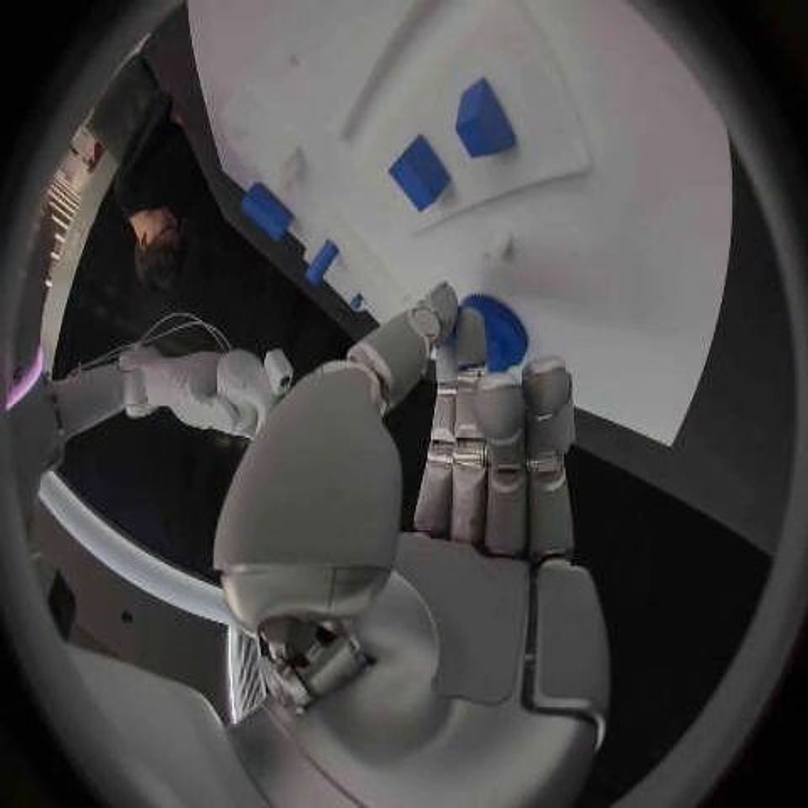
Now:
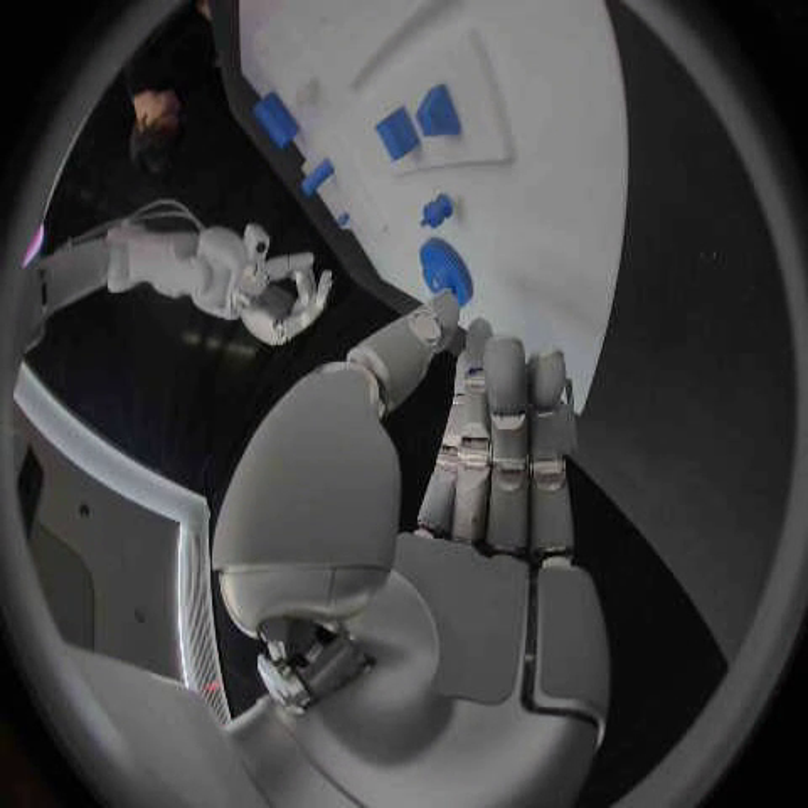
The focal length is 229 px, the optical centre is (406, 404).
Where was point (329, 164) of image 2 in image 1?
[331, 244]
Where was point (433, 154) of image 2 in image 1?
[471, 188]
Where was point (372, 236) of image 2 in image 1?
[392, 312]
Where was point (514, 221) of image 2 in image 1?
[590, 251]
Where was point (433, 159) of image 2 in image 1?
[470, 196]
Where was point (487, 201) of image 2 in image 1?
[550, 233]
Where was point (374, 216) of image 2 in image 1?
[392, 290]
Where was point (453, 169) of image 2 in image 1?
[498, 203]
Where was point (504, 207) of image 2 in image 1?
[575, 237]
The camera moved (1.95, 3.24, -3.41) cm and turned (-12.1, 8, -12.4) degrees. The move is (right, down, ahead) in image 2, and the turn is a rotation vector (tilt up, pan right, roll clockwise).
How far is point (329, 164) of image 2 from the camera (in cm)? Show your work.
In image 1: (331, 244)
Lens distortion: too large to triangulate
Depth ~ 18.6 cm
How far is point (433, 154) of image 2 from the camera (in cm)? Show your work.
In image 1: (471, 188)
Lens distortion: too large to triangulate
Depth ~ 10.2 cm
